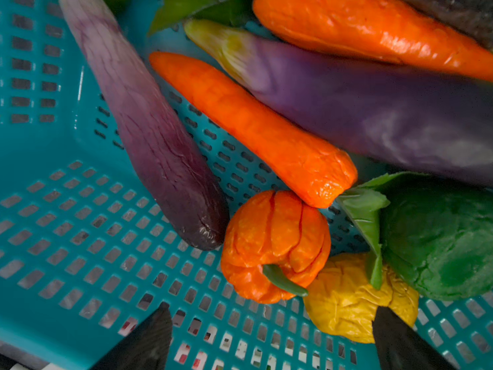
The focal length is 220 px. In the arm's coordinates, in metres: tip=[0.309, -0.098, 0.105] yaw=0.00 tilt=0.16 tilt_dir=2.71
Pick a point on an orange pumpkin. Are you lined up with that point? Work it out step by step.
Orange pumpkin: pixel (276, 245)
Spot straight below the gripper: (278, 261)
Gap right in the image ≈ -0.002 m
Gap up in the image ≈ 0.010 m
Image right, in the arm's axes = (cos(yaw), sin(yaw)) = (cos(0.00), sin(0.00)) = (1.000, 0.000)
Image up, in the arm's axes = (-sin(yaw), cos(yaw)) = (0.000, 1.000)
Move = gap right * image right + gap up * image up = -0.002 * (1.000, 0.000) + 0.010 * (0.000, 1.000) = (-0.002, 0.010) m
New position = tip + move = (0.309, -0.098) + (-0.002, 0.010) = (0.307, -0.088) m
Length of the move = sqrt((-0.002)^2 + 0.010^2) = 0.010 m
Lined up (within 0.02 m)? 0.010 < 0.02, so yes
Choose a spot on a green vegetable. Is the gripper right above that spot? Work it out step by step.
Green vegetable: pixel (450, 238)
Spot straight below the gripper: (278, 261)
Gap right in the image ≈ 0.084 m
Gap up in the image ≈ 0.021 m
Image right, in the arm's axes = (cos(yaw), sin(yaw)) = (cos(0.00), sin(0.00)) = (1.000, 0.000)
Image up, in the arm's axes = (-sin(yaw), cos(yaw)) = (0.000, 1.000)
Move = gap right * image right + gap up * image up = 0.084 * (1.000, 0.000) + 0.021 * (0.000, 1.000) = (0.084, 0.021) m
New position = tip + move = (0.309, -0.098) + (0.084, 0.021) = (0.393, -0.077) m
Length of the move = sqrt(0.084^2 + 0.021^2) = 0.087 m
Lined up (within 0.02 m)? 0.087 >= 0.02, so no
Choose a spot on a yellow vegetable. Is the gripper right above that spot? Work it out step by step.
Yellow vegetable: pixel (346, 300)
Spot straight below the gripper: (278, 261)
Gap right in the image ≈ 0.042 m
Gap up in the image ≈ -0.031 m
Image right, in the arm's axes = (cos(yaw), sin(yaw)) = (cos(0.00), sin(0.00)) = (1.000, 0.000)
Image up, in the arm's axes = (-sin(yaw), cos(yaw)) = (0.000, 1.000)
Move = gap right * image right + gap up * image up = 0.042 * (1.000, 0.000) + (-0.031) * (0.000, 1.000) = (0.042, -0.031) m
New position = tip + move = (0.309, -0.098) + (0.042, -0.031) = (0.351, -0.129) m
Length of the move = sqrt(0.042^2 + (-0.031)^2) = 0.052 m
Lined up (within 0.02 m)? 0.052 >= 0.02, so no
